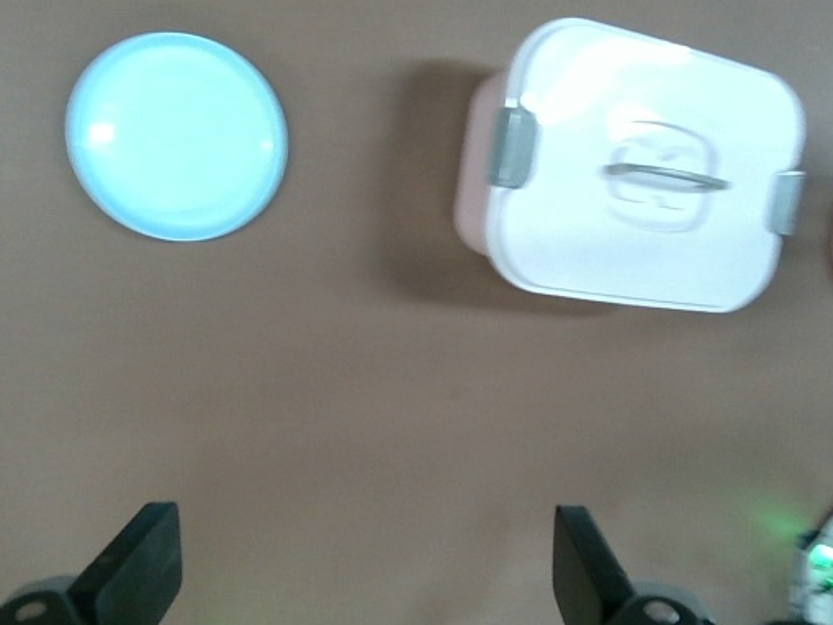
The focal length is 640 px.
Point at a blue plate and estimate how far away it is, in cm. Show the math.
Position in the image: (177, 131)
Edge pixels: (66, 136), (287, 136)
Apparent span = 287 − 66 = 221 px
Real span ≈ 19.2 cm
Depth = focal length × real span / apparent span = 640 × 19.2 / 221 = 55.6 cm
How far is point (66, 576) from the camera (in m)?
0.623
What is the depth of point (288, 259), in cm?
64.5
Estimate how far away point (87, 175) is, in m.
0.563
